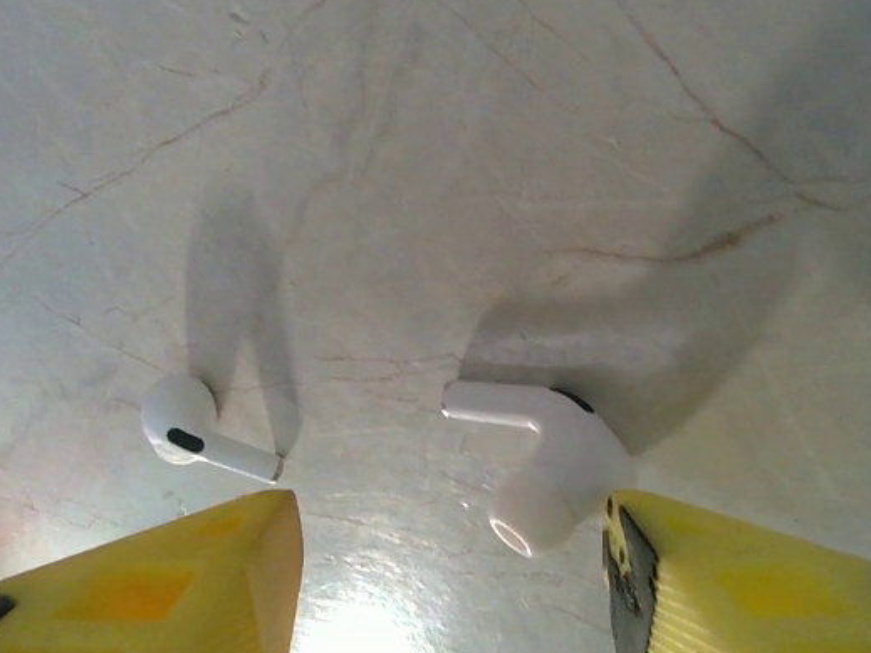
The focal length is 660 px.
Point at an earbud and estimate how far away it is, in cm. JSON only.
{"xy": [579, 462], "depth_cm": 9.6}
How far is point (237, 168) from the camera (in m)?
0.116
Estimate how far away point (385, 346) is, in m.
0.117
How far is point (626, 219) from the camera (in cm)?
8.7
